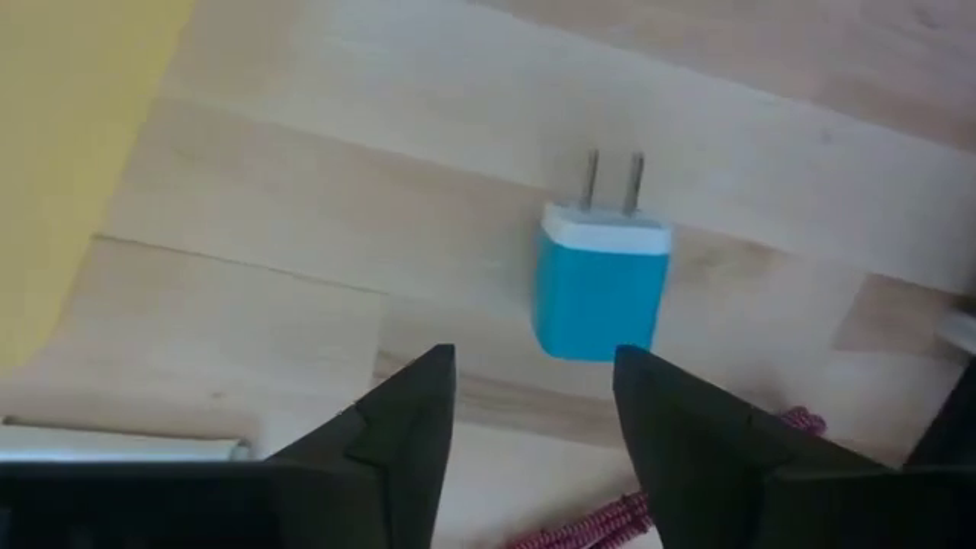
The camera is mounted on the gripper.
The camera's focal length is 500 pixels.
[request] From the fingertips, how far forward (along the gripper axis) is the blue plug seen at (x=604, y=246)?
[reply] The blue plug seen at (x=604, y=246) lies ahead of the gripper tips, along the gripper axis, by 3.2 cm.
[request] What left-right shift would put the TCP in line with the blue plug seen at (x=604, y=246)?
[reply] To line the gripper up with the blue plug seen at (x=604, y=246), it needs to move 2.0 cm to the right.
